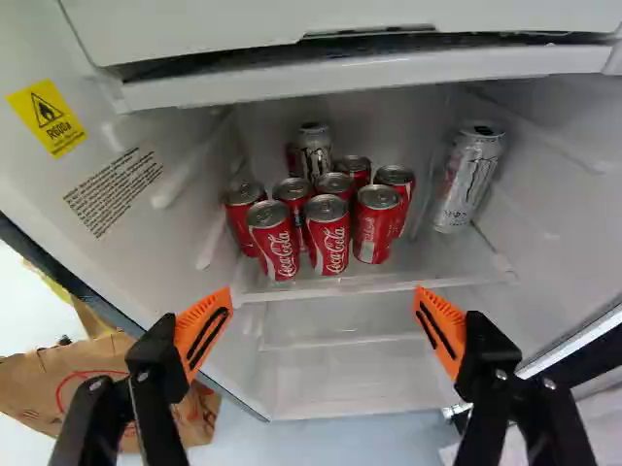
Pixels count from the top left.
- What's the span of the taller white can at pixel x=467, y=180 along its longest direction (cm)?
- About 15.7 cm.
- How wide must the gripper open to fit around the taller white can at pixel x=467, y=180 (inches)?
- About 2.3 in.
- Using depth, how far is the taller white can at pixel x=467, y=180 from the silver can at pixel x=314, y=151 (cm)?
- About 21.6 cm.
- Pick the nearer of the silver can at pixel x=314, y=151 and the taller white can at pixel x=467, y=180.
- The taller white can.
